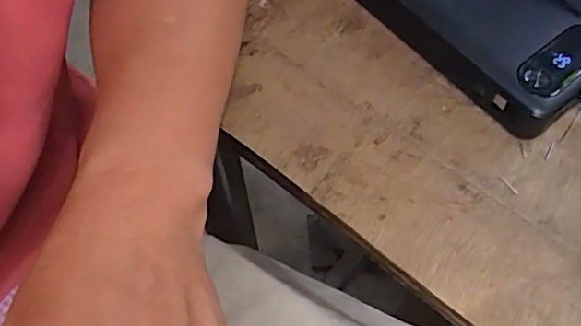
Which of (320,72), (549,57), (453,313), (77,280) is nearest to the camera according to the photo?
(77,280)

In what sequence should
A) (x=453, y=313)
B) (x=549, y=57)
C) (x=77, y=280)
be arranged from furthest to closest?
(x=549, y=57) > (x=453, y=313) > (x=77, y=280)

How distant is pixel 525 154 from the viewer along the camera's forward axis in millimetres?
258

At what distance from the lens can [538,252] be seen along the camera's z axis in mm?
236

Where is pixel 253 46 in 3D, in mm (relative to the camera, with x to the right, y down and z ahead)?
(-19, -62, 295)

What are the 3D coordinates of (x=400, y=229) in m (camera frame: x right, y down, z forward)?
(0.049, 0.029, 0.243)

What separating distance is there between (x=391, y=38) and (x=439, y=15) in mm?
32

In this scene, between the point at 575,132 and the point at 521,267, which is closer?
the point at 521,267

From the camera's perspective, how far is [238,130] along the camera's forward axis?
0.885 feet

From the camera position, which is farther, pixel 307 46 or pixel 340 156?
pixel 307 46

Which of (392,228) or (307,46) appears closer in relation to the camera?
(392,228)

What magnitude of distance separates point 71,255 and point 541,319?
18.2 centimetres

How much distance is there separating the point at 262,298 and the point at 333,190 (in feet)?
0.198

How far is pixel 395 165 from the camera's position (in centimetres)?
25.9

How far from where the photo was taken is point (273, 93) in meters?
0.280

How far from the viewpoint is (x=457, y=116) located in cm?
27.1

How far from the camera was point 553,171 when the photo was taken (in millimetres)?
255

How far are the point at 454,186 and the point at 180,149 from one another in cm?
12.3

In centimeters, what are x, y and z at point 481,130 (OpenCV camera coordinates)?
(9.5, -1.6, 26.6)

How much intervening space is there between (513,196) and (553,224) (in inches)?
0.83

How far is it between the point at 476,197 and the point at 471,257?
30mm

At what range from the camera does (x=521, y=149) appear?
0.260m

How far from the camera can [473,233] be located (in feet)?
0.792
